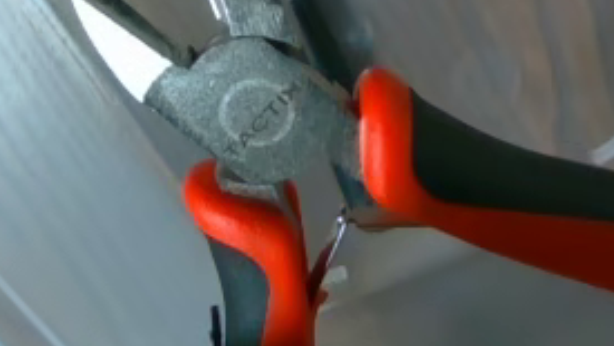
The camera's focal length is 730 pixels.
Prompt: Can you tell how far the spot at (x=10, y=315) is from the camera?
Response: The depth is 286 millimetres.

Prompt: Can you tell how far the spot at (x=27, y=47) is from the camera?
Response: The depth is 231 millimetres.

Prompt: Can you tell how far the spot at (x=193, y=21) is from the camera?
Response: The depth is 224 millimetres.

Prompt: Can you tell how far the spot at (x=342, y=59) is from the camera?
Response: The depth is 227 millimetres.

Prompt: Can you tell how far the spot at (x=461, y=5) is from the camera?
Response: The depth is 218 millimetres.

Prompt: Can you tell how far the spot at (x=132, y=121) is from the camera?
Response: The depth is 242 millimetres.

